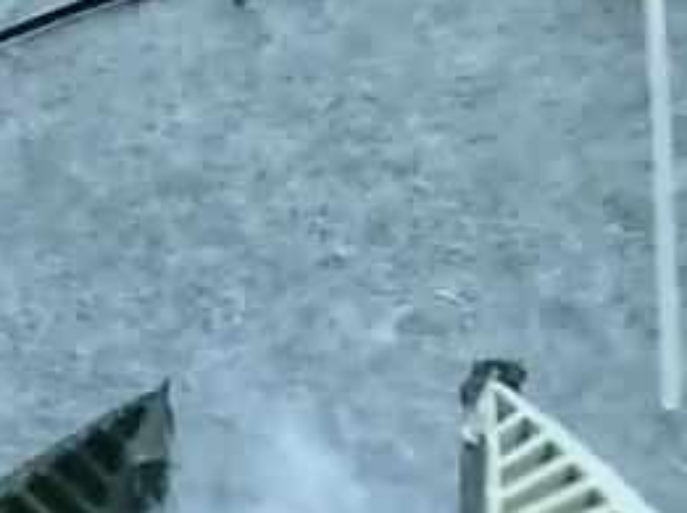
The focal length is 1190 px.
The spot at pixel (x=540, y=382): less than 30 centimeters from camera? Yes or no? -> Yes
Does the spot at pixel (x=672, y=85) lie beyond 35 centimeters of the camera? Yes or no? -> No
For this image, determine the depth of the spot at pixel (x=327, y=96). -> In camera coordinates, the spot at pixel (x=327, y=96) has a depth of 24.3 centimeters.
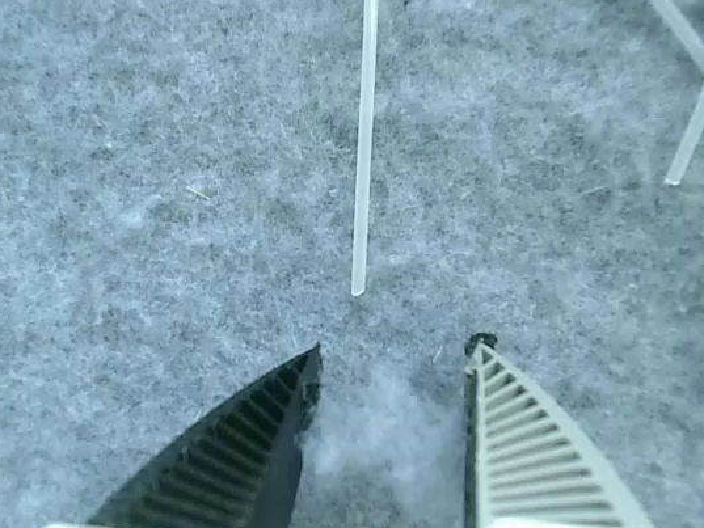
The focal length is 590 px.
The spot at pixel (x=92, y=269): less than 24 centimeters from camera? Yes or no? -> Yes
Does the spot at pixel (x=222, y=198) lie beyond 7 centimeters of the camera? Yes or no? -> Yes
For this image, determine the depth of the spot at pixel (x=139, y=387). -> In camera coordinates, the spot at pixel (x=139, y=387) has a depth of 13.4 centimeters.
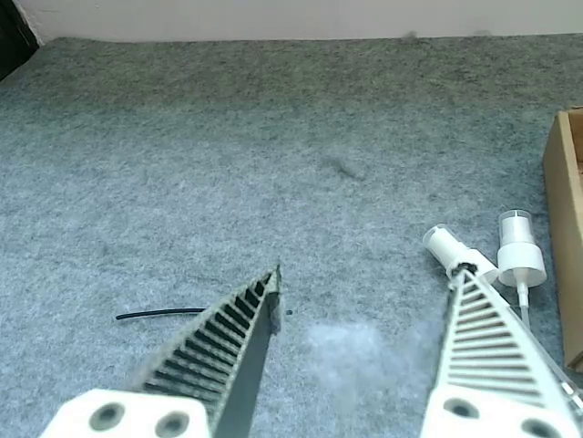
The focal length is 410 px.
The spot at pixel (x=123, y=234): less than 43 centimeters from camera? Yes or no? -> Yes
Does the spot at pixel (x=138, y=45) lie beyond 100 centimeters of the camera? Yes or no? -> No
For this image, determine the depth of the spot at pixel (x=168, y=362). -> In camera coordinates, the spot at pixel (x=168, y=362) has a depth of 9.3 centimeters.
